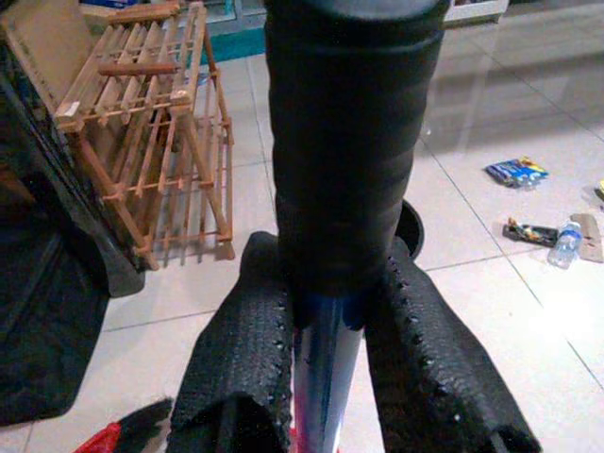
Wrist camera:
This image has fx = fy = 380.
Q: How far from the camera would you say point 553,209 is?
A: 1009 millimeters
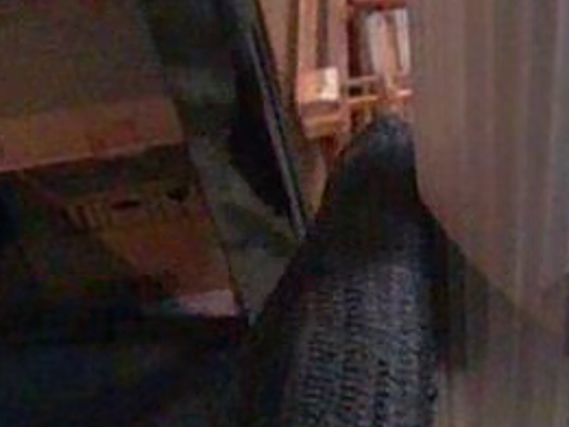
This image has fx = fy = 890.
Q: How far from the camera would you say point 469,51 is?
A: 66 millimeters
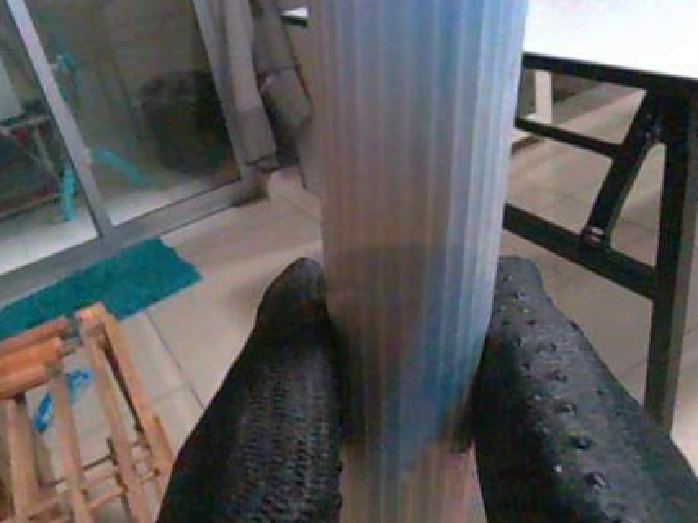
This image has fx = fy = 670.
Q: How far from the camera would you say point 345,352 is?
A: 82 millimeters
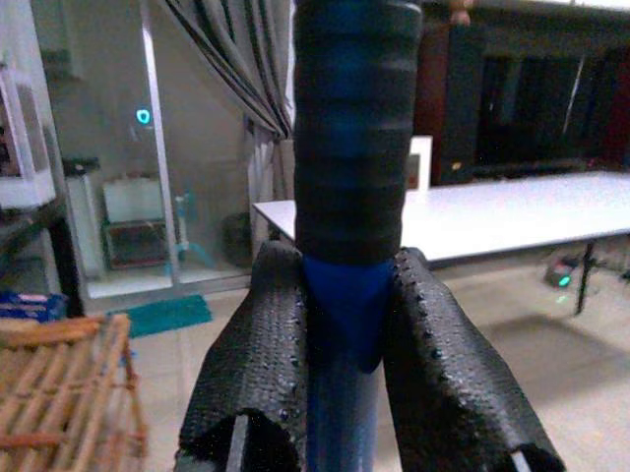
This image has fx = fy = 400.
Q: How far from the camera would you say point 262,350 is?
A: 61 millimeters
